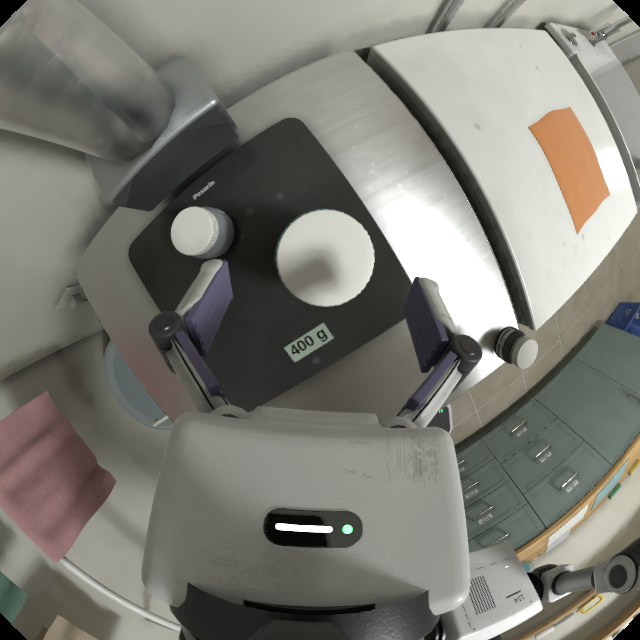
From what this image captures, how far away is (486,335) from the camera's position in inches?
13.87

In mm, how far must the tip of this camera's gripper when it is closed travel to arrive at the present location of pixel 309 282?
55

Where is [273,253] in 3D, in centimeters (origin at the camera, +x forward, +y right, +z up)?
(29.9, -5.5, 7.9)

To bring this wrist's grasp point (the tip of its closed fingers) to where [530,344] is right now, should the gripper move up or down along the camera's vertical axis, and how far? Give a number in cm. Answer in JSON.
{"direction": "down", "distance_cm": 5.4}

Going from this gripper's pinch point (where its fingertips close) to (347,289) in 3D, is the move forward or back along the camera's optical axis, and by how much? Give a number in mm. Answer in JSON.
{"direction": "forward", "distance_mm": 55}

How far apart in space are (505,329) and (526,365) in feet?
0.221

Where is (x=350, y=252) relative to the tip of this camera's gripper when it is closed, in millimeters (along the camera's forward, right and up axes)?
(48, 22, 30)

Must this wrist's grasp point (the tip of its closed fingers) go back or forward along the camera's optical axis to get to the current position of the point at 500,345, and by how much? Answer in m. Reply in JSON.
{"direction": "forward", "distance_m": 0.199}

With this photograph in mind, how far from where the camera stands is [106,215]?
33.2 centimetres

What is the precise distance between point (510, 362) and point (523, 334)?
0.048m

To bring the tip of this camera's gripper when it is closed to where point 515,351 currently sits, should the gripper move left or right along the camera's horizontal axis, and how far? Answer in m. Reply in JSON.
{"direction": "right", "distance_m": 0.283}

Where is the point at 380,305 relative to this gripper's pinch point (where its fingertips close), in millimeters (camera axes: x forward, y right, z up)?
(180, 74, -1)

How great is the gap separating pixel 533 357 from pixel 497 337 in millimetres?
69

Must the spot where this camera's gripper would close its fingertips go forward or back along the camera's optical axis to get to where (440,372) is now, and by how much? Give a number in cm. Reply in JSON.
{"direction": "back", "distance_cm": 5.0}

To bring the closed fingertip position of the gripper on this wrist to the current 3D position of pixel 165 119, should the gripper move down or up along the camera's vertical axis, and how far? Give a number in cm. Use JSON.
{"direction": "up", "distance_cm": 17.0}

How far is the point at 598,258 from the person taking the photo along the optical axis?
0.315 m

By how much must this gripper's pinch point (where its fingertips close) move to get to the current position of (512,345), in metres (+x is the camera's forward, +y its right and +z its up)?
(0.179, 0.286, -0.056)

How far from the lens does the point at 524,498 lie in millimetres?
790

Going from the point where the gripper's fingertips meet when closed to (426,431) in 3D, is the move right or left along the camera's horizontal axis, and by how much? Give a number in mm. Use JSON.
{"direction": "right", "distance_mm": 26}

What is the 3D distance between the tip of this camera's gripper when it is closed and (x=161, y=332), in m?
0.081
